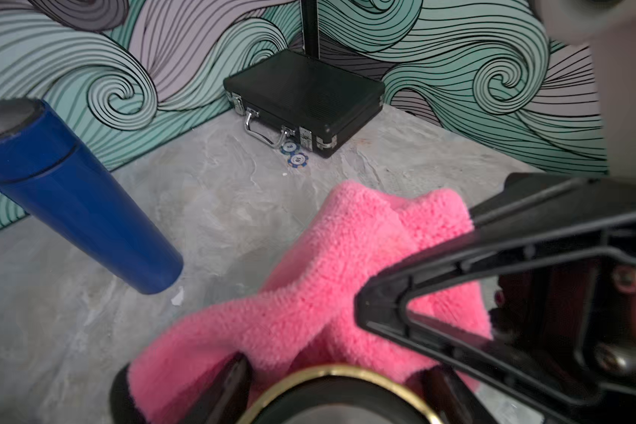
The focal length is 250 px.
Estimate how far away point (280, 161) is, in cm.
49.4
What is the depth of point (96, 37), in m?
0.416
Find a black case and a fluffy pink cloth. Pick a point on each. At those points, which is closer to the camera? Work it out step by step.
Black case: pixel (312, 100), depth ≈ 50.2 cm
Fluffy pink cloth: pixel (292, 327), depth ≈ 7.6 cm
Compare the depths: 7.6 < 50.2
Closer to the camera: fluffy pink cloth
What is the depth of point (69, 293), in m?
0.340
